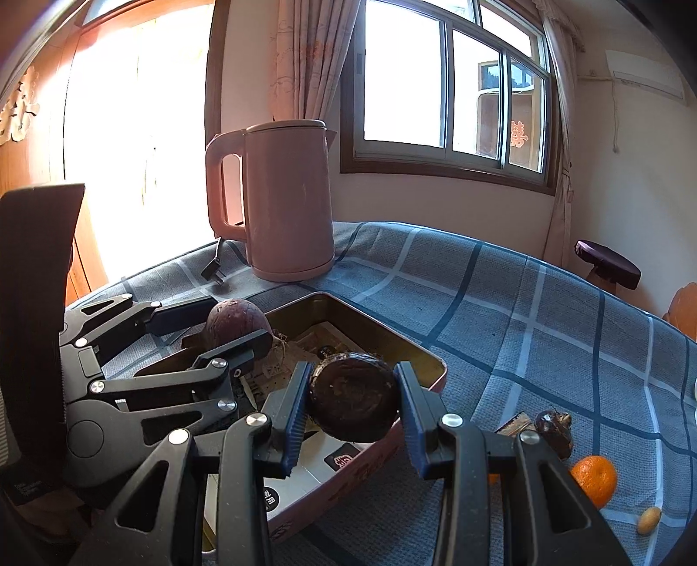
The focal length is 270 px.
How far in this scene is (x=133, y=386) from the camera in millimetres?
79

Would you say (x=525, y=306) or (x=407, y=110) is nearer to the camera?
(x=525, y=306)

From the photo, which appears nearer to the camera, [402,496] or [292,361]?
[402,496]

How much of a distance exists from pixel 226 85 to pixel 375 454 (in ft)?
3.83

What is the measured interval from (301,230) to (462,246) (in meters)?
0.24

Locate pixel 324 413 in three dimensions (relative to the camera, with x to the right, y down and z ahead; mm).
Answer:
(-10, 44, 96)

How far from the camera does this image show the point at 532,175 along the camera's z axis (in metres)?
1.52

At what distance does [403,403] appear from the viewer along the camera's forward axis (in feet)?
0.31

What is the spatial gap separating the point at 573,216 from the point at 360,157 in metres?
1.98

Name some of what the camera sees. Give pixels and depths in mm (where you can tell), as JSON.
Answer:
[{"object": "dark brown wrinkled fruit", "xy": [353, 403], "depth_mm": 97}, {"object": "blue plaid cloth", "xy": [523, 314], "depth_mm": 288}, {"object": "small yellow fruit", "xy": [649, 518]}]

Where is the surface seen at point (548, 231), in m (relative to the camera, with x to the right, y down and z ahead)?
(1.686, -0.585, 1.776)

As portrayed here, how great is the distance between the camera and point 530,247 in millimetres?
1779

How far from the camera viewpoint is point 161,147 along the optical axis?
75.7 centimetres

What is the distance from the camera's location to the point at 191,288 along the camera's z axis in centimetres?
35.1

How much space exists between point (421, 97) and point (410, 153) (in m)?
0.34

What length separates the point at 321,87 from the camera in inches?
28.84

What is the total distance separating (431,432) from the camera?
0.07 m

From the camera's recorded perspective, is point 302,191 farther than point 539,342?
Yes
